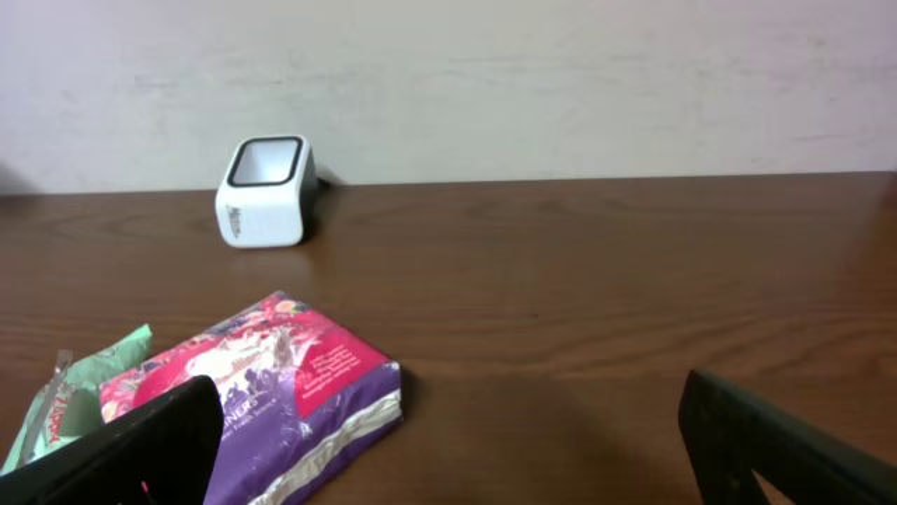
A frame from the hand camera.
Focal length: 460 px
Figure out whether the teal packet lies left or right of the hand.
Options: left | right
left

Would the gripper still be short of the teal packet after advancing 20 centimeters in the direction it points?
Options: No | Yes
No

